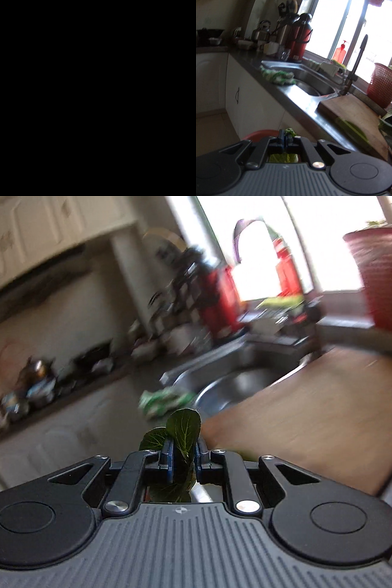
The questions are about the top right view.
Input: How far off is the long green vegetable strip located at (352, 130) from whoever took this picture (millimeters)? Roughly is fine. Tell me briefly.
Output: Roughly 251 mm.
Input: How far away from the viewer does the tap located at (356, 64) sit (millimeters)? Roughly is fine. Tell me briefly.
Output: Depth: 514 mm.
Input: Give the 3D distance separating the green-and-white cloth located at (278, 76) and the long green vegetable strip located at (352, 130). In millimeters, please. Roughly is fine. Answer in a sentence.
Output: They're about 278 mm apart.
